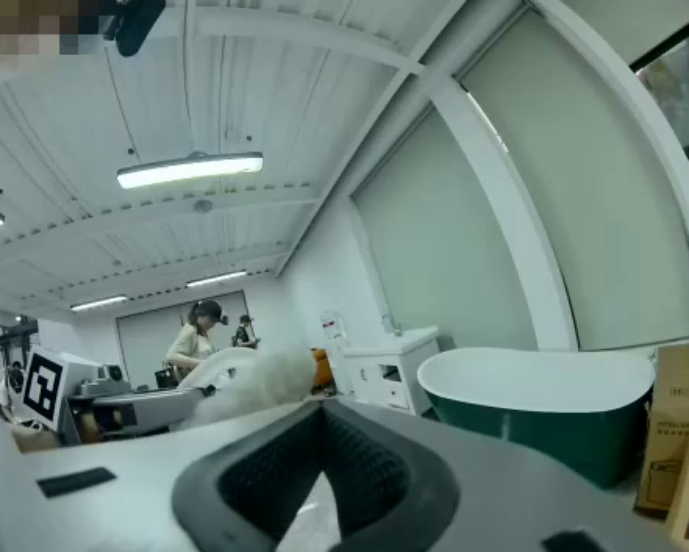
Find the bathtub and give the pixel. Not visible? Then just say "n/a". -> (538,396)
